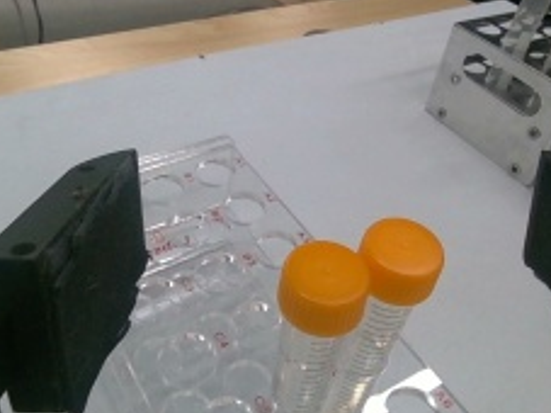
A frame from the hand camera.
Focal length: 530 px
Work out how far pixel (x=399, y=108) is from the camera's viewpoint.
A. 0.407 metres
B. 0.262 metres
A
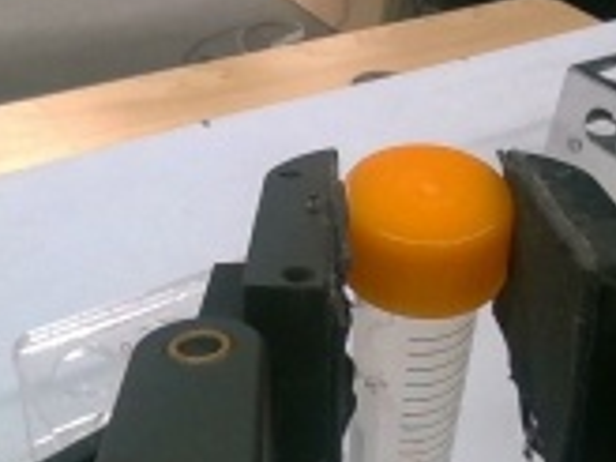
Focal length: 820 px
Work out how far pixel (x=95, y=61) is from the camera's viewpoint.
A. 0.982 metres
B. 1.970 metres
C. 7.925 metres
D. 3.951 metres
B
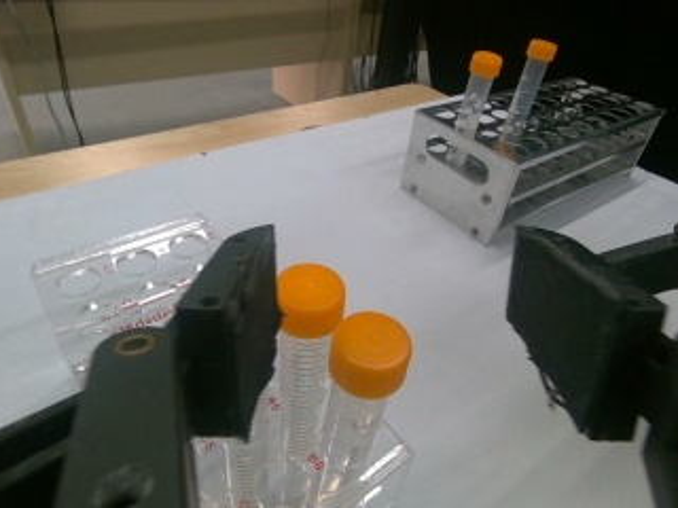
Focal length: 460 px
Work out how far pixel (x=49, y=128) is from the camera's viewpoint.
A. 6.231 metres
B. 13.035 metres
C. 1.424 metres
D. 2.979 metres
C
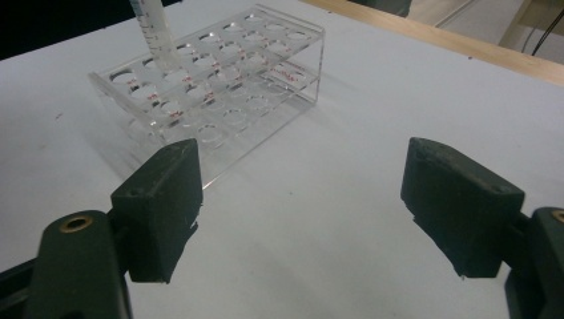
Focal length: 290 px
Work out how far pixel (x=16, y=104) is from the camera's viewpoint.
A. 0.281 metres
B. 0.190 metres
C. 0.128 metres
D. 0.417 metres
A
